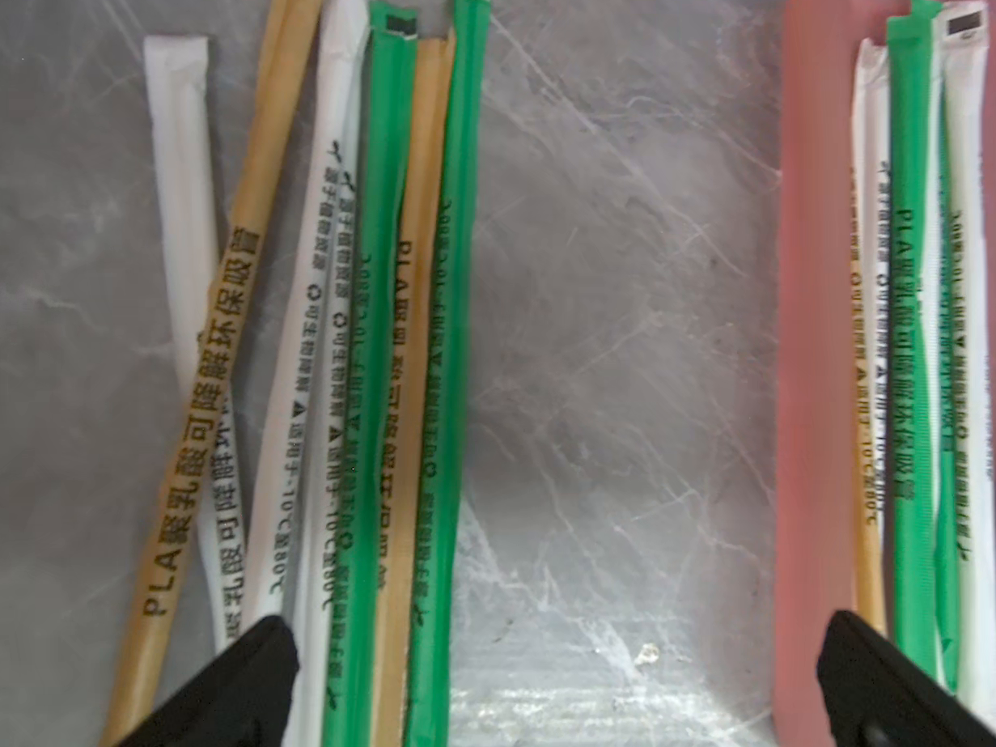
- left or right from the gripper to the green straw at (349, 672): left
- the green straw at (349, 672) camera range (inches): 6
- tip-to-white printed straw at (171, 55) offset (inches): left by 4, then up by 3, then forward by 4
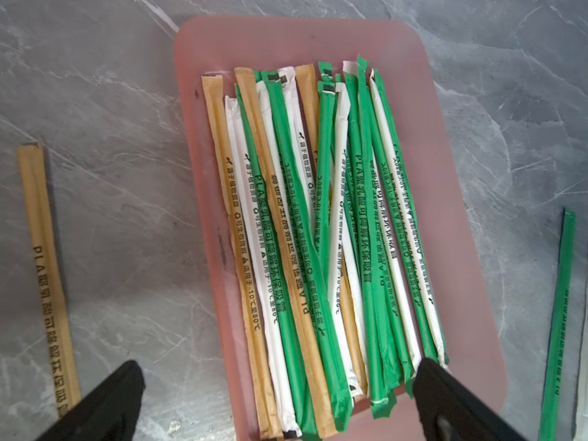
- the tan paper-wrapped straw at (271, 435) camera range (inches): 7
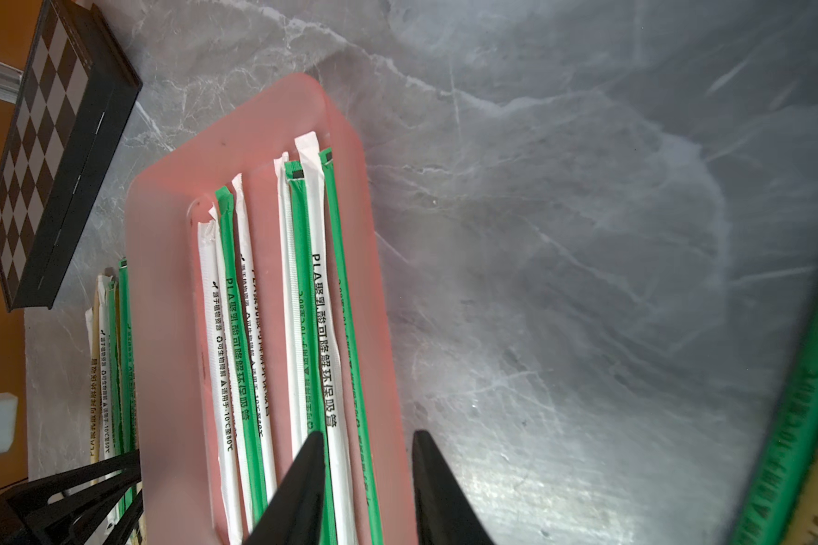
- the green straw at (357, 389) camera range (inches): 6
